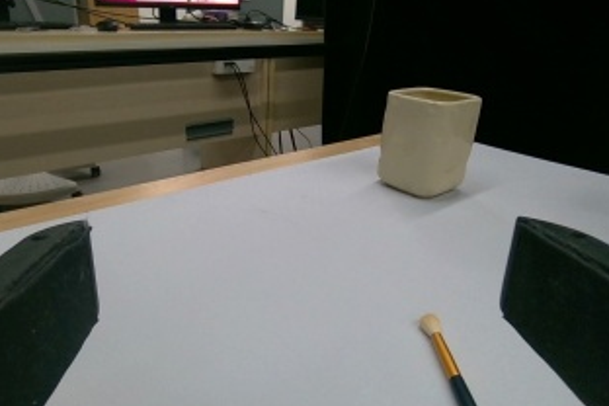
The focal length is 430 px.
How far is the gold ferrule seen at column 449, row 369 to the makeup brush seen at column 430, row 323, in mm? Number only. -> 39
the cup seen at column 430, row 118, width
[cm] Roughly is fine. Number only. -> 10
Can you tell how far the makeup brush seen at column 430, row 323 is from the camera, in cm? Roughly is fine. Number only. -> 27
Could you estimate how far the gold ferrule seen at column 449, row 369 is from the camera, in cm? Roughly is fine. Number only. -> 24
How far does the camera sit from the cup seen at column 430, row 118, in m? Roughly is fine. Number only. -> 0.43
